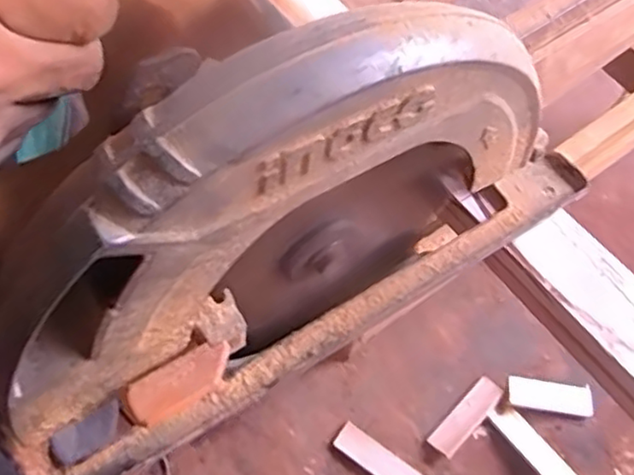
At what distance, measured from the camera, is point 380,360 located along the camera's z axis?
1.191 meters

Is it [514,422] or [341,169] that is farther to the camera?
[514,422]

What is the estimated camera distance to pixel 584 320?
315 mm

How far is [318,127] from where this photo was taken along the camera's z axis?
18.6cm

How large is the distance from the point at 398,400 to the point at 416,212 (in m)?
0.850

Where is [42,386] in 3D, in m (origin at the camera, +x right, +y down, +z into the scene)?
(-0.084, 0.045, 0.205)

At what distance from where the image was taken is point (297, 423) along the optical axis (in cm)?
114.0

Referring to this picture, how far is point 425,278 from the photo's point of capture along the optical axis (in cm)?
31.9

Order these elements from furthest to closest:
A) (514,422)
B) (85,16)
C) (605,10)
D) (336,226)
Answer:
(514,422), (605,10), (336,226), (85,16)

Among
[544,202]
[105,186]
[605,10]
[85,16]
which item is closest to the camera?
[105,186]

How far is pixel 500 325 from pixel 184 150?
1.131 metres

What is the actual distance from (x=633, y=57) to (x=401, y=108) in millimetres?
950

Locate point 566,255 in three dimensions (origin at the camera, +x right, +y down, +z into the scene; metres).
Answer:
(0.129, 0.009, 0.337)

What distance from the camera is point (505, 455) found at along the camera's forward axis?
1149mm

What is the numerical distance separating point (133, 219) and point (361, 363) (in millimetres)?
1047

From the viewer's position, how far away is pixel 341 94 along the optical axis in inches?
7.13

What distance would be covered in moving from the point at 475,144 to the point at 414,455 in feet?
3.106

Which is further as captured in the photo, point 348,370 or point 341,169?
point 348,370

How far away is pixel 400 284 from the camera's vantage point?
0.313 m

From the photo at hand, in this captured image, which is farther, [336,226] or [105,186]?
[336,226]

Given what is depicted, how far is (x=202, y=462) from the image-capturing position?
1.104 meters

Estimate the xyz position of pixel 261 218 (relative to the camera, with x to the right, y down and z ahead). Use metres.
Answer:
(-0.017, -0.006, 0.205)

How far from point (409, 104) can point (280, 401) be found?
1.001 m
